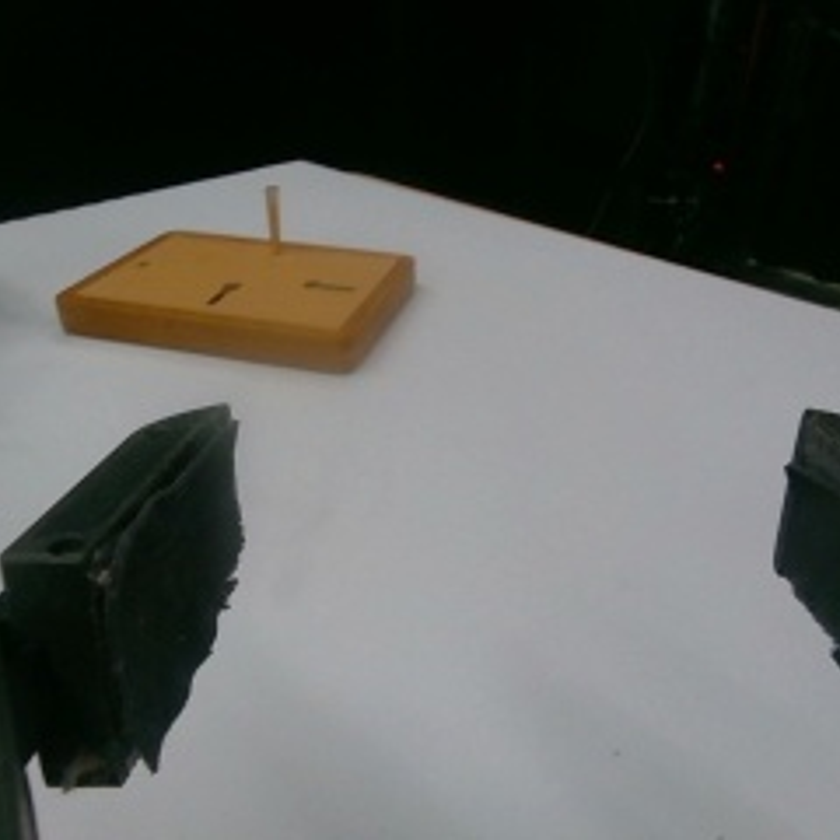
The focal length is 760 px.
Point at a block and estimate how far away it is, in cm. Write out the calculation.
Position in the image: (271, 302)
Edges: (80, 281), (393, 315)
Size in pixels = sqrt((393 - 80)^2 + (315 - 281)^2) = 315 px
Real size: about 17.5 cm
Depth = focal length * real size / size in pixels = 760 * 17.5 / 315 = 42.2 cm
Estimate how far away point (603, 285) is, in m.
0.495
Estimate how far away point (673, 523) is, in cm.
28.9
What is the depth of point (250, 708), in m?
0.215
